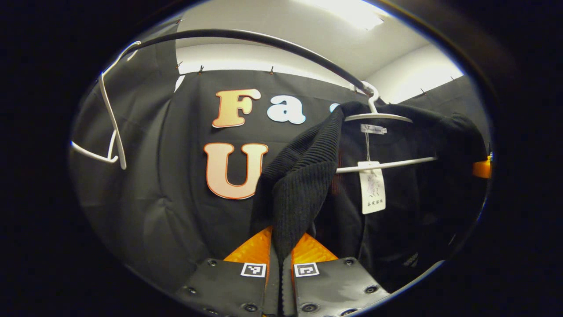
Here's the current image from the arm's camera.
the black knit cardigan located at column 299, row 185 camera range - 11.4cm
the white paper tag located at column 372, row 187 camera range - 17.2cm
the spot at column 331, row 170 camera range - 12.0cm
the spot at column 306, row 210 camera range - 10.6cm
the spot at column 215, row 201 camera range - 64.4cm
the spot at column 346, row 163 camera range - 18.3cm
